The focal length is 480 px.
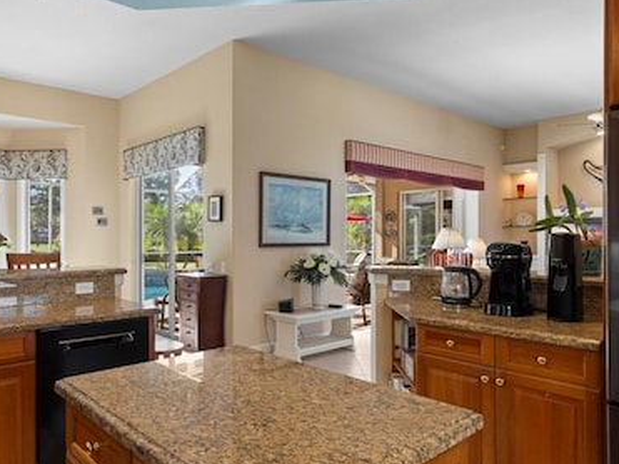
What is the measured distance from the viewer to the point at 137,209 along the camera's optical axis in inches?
239

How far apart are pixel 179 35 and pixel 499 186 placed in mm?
6333

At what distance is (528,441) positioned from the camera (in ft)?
7.26

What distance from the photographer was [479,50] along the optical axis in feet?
16.7

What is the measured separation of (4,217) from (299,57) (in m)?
4.45

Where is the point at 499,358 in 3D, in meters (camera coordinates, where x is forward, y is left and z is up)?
(2.28, -0.84, -0.57)

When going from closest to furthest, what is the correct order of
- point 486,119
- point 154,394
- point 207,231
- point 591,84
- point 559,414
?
point 154,394, point 559,414, point 207,231, point 591,84, point 486,119

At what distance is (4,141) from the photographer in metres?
5.88

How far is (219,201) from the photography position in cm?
471

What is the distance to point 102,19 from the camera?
13.0 feet

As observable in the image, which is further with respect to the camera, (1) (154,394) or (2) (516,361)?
(2) (516,361)

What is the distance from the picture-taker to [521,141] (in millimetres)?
8682

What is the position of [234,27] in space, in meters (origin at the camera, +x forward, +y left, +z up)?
(4.30, 0.70, 1.84)

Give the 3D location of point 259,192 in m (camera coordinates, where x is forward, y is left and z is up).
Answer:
(4.86, 0.54, 0.40)

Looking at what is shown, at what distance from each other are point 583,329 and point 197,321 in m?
3.20

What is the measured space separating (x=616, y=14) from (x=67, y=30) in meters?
4.10

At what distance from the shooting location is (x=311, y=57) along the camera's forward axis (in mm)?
5139

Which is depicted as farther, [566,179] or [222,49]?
[566,179]

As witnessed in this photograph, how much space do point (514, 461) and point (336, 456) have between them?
5.61 feet

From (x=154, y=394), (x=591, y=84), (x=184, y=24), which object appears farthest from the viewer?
(x=591, y=84)

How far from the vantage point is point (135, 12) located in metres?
3.88

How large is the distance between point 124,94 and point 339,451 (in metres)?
6.09

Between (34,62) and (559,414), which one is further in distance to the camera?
(34,62)
